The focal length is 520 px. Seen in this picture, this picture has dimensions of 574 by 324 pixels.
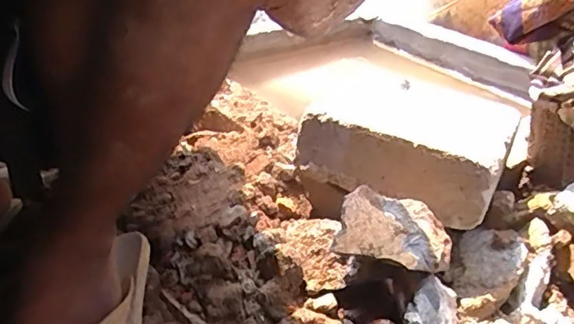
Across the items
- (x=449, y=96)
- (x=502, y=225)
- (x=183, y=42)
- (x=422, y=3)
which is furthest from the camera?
(x=422, y=3)

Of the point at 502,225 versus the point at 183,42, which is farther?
the point at 502,225

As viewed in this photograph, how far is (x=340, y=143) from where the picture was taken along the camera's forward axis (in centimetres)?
53.0

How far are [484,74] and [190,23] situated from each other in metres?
1.01

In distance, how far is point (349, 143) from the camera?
1.724 ft

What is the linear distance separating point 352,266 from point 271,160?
18.2cm

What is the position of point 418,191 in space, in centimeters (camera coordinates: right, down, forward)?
(12.7, 2.8, 49.8)

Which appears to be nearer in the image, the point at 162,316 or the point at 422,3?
the point at 162,316

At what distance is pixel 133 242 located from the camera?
53.9cm

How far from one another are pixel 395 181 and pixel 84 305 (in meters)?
0.31

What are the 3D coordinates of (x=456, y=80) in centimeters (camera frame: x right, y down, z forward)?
(39.4, -18.9, 120.3)

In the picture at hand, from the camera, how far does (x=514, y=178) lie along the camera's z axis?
2.271ft

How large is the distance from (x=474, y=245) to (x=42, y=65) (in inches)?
17.18

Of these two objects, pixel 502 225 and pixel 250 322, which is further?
pixel 502 225

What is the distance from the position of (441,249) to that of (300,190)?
20.3 cm

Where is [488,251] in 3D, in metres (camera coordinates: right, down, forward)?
(0.204, 0.090, 0.525)

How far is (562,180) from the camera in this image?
63.1 cm

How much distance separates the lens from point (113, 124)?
0.32 meters

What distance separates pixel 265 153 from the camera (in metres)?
0.62

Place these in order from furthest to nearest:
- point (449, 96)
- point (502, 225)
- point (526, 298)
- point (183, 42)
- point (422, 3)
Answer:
point (422, 3) > point (449, 96) > point (502, 225) > point (526, 298) > point (183, 42)

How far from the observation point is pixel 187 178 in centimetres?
63.1

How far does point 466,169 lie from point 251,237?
0.743ft

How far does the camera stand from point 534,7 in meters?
0.59
